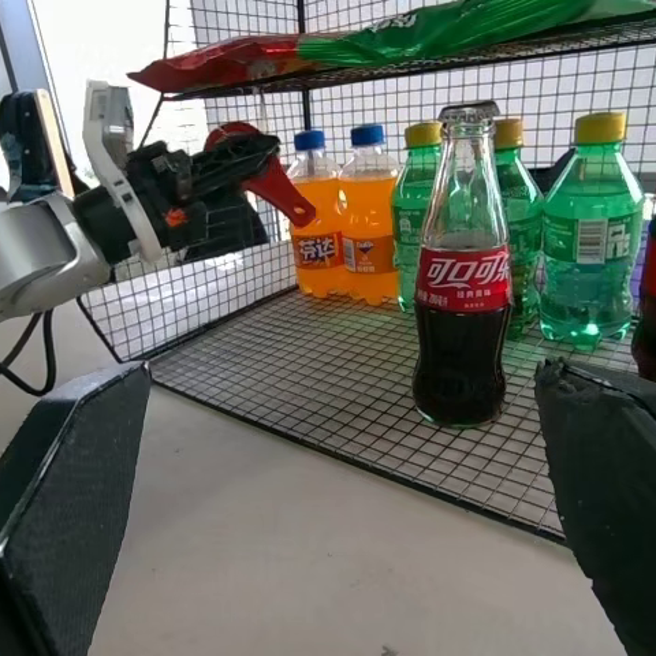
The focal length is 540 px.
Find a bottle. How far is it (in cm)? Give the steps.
Pixel: (592, 208)
Endpoints: (579, 347), (603, 113)
Apparent span = √((603 − 579)² + (347 − 113)²) = 235 px
True span ≈ 15.6 cm
Distance = focal length × true span ÷ apparent span = 540 × 15.6 ÷ 235 = 35.8 cm
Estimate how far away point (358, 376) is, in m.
0.395
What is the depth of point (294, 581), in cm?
23.4
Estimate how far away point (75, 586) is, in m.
0.067
